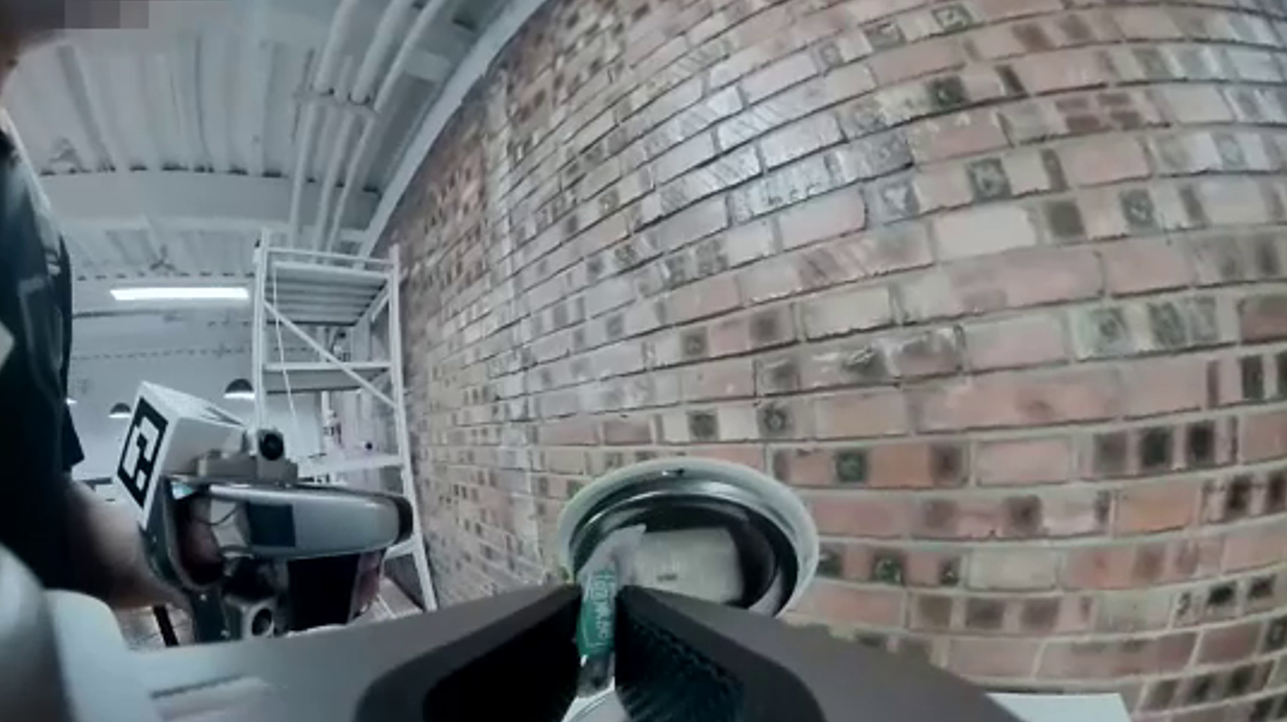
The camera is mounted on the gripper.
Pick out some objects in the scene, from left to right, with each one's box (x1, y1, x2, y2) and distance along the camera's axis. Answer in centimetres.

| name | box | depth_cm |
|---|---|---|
| white metal shelving rack | [252, 235, 437, 609] | 199.7 |
| round metal bowl | [557, 458, 819, 614] | 15.2 |

